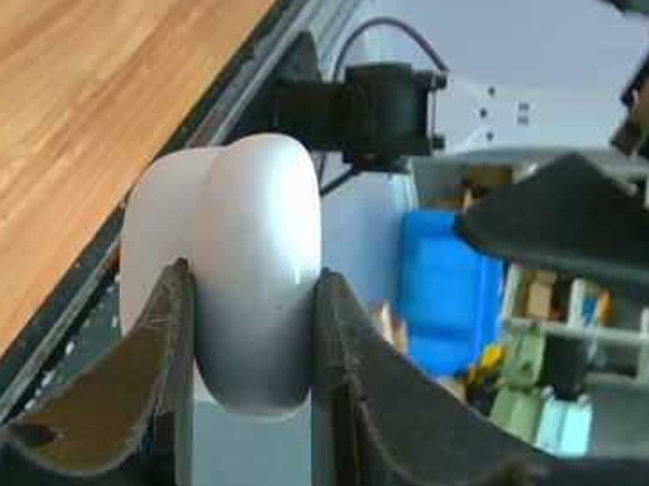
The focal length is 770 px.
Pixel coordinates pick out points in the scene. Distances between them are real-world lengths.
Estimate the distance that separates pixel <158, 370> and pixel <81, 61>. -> I get 38.6 cm.
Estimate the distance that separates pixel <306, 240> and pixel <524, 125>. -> I get 49.3 cm.
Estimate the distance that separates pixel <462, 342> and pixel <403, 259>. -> I get 13.4 cm.
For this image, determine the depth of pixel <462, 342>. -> Depth: 105.6 cm.
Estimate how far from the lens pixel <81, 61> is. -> I'd say 44.1 cm.
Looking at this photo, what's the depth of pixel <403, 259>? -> About 108.4 cm from the camera.
